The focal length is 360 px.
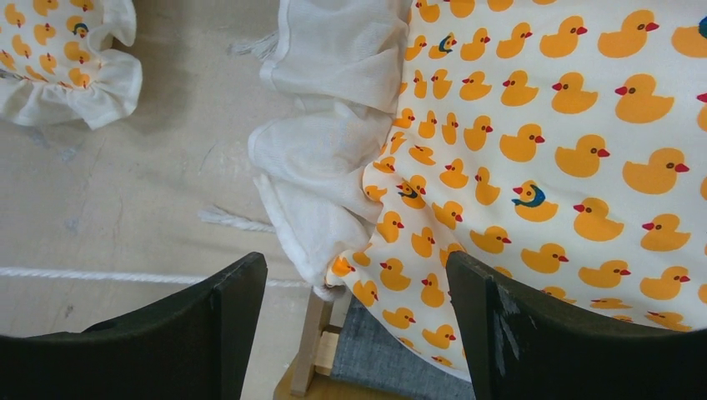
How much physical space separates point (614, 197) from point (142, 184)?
365mm

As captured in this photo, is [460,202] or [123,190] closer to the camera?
[460,202]

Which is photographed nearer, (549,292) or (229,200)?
(549,292)

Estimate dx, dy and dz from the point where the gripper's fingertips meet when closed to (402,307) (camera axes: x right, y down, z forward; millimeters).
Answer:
(23, 25, 30)

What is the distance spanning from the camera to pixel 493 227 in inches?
5.87

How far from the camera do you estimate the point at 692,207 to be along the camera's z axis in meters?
0.118

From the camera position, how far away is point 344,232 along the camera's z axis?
19.7 cm

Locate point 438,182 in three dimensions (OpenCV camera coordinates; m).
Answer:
(0.037, -0.011, 0.171)

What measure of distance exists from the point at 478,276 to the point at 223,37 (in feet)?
1.014

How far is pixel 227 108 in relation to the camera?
12.70 inches

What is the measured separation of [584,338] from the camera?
0.061 meters

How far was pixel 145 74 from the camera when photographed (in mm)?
331

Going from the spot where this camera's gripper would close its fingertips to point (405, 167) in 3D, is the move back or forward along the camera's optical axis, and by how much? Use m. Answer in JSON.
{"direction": "forward", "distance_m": 0.030}

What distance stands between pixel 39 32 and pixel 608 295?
407 mm

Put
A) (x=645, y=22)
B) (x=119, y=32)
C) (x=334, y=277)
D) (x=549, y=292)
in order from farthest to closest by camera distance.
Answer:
(x=119, y=32) → (x=334, y=277) → (x=549, y=292) → (x=645, y=22)

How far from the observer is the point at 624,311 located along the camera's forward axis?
0.496 feet

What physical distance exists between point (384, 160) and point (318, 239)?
2.22 inches

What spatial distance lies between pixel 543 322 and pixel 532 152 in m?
0.084

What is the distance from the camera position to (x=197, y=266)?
33.8 centimetres

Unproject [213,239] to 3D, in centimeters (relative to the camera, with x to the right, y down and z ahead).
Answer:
(-13.6, 3.2, 33.4)

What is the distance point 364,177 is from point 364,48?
0.071m

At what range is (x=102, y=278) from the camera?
0.354 metres

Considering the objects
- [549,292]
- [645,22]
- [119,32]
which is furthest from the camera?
[119,32]

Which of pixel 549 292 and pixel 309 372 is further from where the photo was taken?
pixel 309 372

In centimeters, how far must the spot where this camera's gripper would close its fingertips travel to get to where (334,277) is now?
5.6

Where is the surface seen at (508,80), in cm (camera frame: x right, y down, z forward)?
(6.4, -5.4, 15.5)

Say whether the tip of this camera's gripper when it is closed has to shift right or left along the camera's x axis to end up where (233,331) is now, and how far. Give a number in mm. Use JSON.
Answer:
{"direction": "left", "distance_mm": 38}
